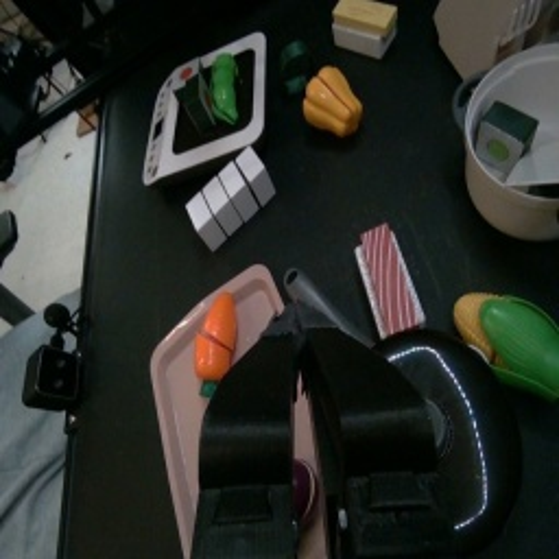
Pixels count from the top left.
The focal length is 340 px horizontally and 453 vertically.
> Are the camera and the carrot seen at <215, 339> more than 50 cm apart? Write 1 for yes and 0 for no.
0
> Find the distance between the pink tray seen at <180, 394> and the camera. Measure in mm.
359 mm
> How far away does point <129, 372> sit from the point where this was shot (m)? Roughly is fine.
0.40 m
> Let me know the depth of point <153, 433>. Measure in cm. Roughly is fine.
35 cm
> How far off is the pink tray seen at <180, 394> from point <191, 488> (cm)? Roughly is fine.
7 cm
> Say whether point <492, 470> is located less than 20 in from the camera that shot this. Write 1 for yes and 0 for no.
1
